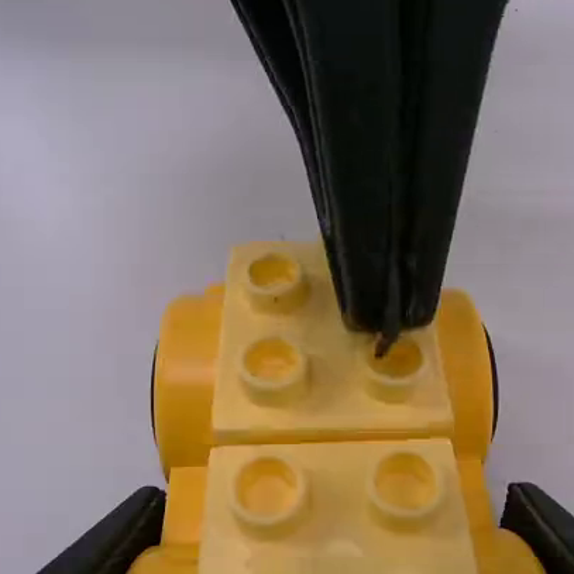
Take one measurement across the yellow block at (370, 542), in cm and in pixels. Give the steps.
Actual size ≈ 3.1 cm
Edge pixels: (202, 542), (471, 542)
Size in the image = 471 - 202 = 269 px
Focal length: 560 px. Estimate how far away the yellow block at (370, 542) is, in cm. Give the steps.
Distance from the camera = focal length × actual size / size in the image = 560 × 3.1 / 269 = 6.5 cm
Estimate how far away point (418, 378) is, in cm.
7.4
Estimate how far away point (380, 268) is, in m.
0.065
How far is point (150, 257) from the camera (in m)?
0.150
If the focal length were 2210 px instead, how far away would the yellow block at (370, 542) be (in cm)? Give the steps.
Distance from the camera = focal length × actual size / size in the image = 2210 × 3.1 / 269 = 25.5 cm
